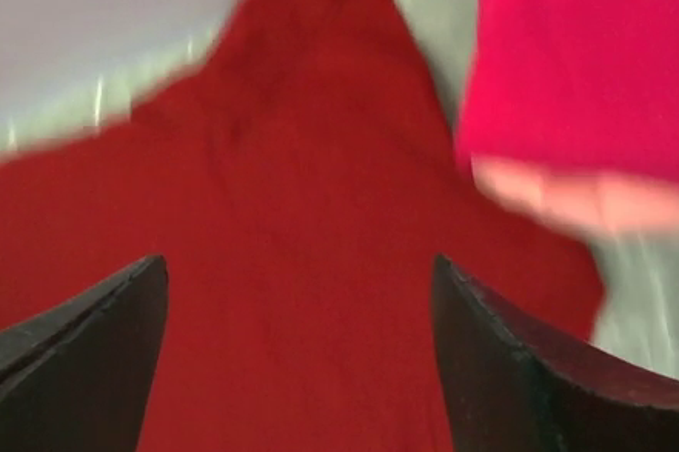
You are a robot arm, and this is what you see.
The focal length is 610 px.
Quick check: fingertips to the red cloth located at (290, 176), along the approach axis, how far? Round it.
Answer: 7 in
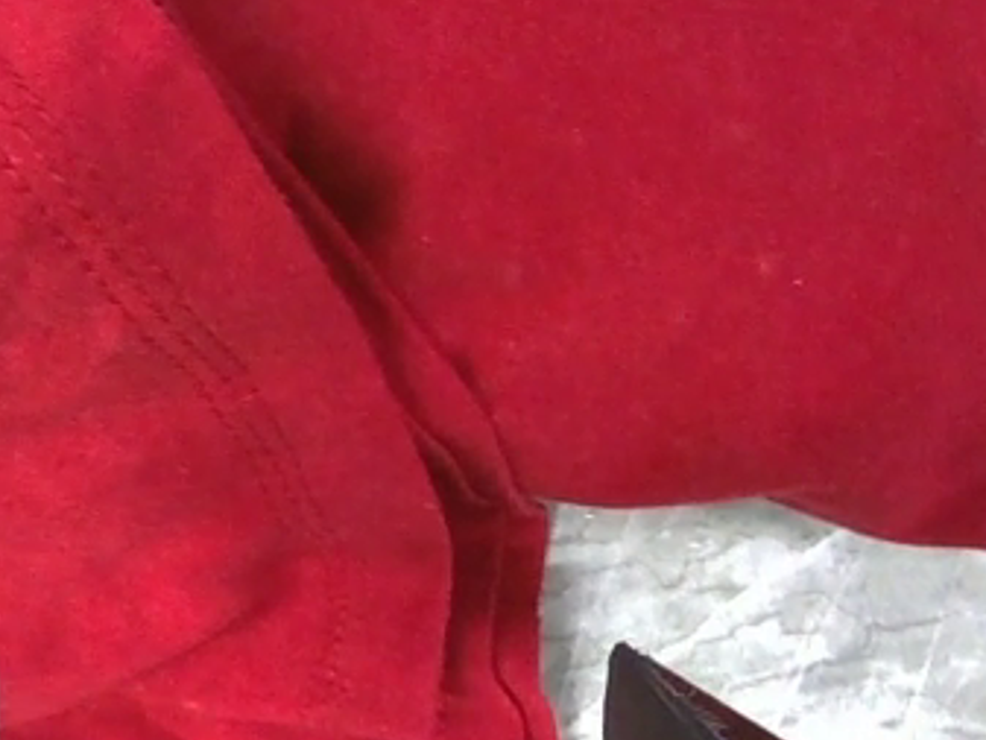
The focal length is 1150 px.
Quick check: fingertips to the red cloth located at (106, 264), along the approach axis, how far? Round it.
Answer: 1 in
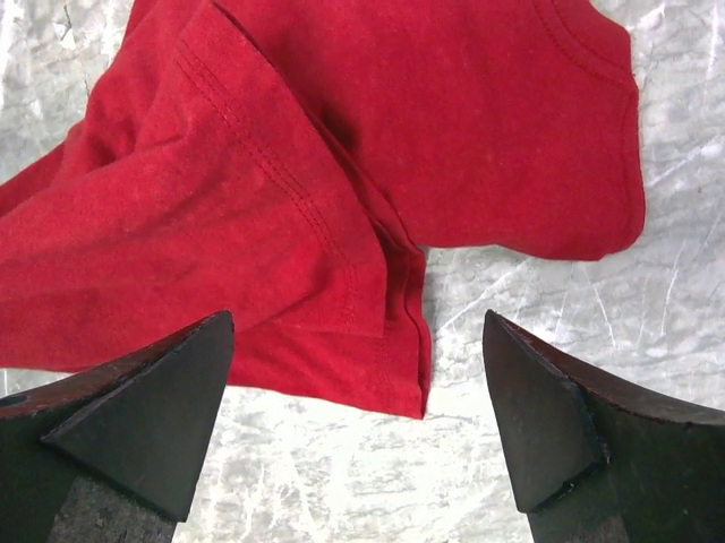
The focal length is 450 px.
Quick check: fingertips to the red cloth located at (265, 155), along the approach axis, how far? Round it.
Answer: 2 in
